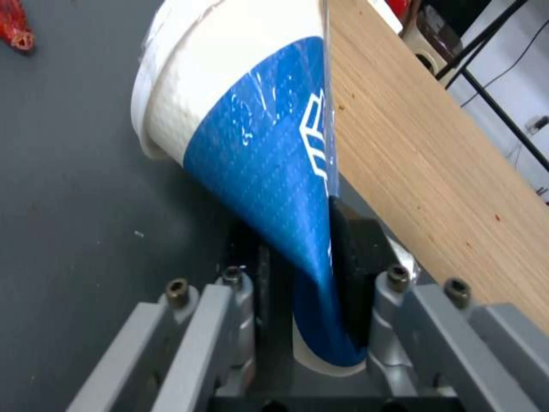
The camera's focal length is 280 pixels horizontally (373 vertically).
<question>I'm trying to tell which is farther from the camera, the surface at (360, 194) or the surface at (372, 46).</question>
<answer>surface at (372, 46)</answer>
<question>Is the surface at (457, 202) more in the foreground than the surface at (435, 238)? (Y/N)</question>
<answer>N.</answer>
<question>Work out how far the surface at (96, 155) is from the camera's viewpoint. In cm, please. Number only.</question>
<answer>11.5</answer>
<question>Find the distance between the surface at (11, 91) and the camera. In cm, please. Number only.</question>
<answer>11.0</answer>
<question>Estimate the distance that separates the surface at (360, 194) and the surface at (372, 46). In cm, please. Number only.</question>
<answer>12.3</answer>
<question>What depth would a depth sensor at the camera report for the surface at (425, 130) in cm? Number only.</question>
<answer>22.1</answer>
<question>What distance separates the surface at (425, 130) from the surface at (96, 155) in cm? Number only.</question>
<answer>22.3</answer>
